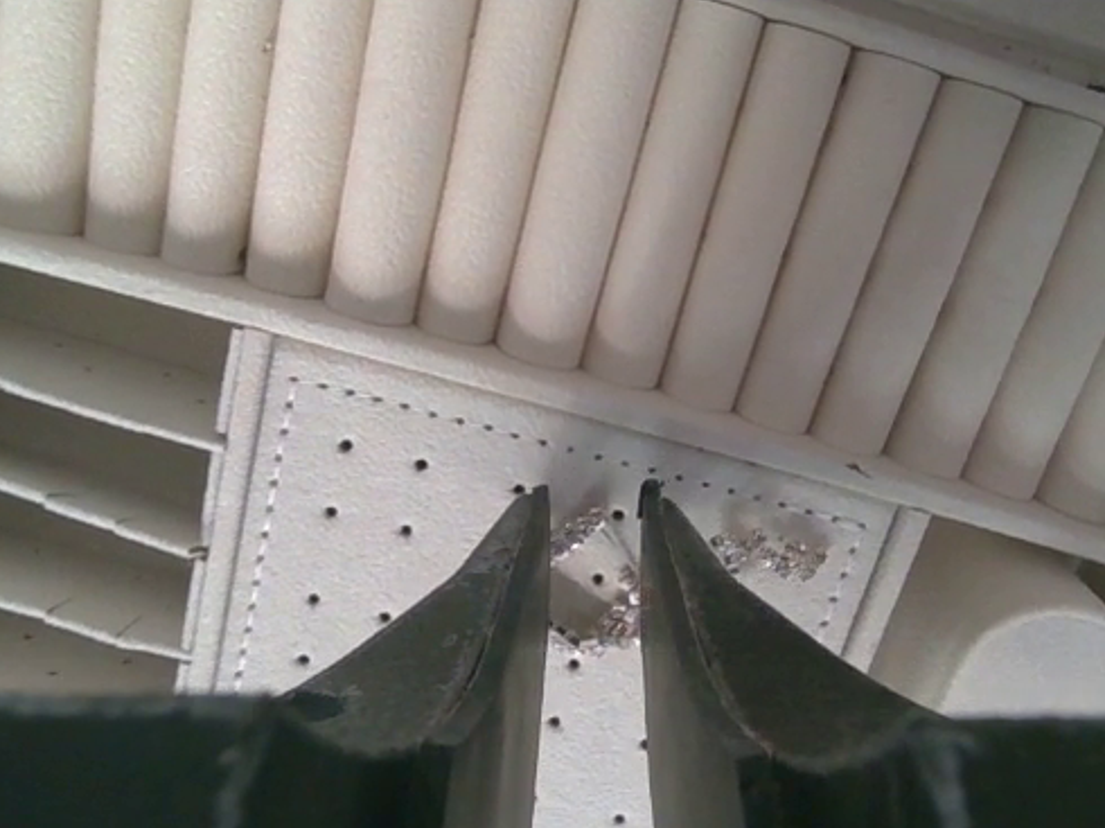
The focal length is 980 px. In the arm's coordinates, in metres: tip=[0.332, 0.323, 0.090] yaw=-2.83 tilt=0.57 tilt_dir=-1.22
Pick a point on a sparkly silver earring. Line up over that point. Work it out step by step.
Sparkly silver earring: at (616, 603)
Spot straight below the gripper: (594, 491)
Gap right in the image ≈ 0.004 m
Gap up in the image ≈ -0.019 m
Image right, in the arm's axes = (cos(yaw), sin(yaw)) = (cos(-2.83), sin(-2.83)) = (-0.952, -0.307)
Image up, in the arm's axes = (-sin(yaw), cos(yaw)) = (0.307, -0.952)
Move = gap right * image right + gap up * image up = 0.004 * (-0.952, -0.307) + (-0.019) * (0.307, -0.952) = (-0.010, 0.017) m
Goal = tip + move = (0.332, 0.323) + (-0.010, 0.017) = (0.322, 0.340) m
Distance to move = sqrt((-0.010)^2 + 0.017^2) = 0.01972 m
Lined up to begin with (within 0.02 m)? 0.01972 < 0.02, so yes
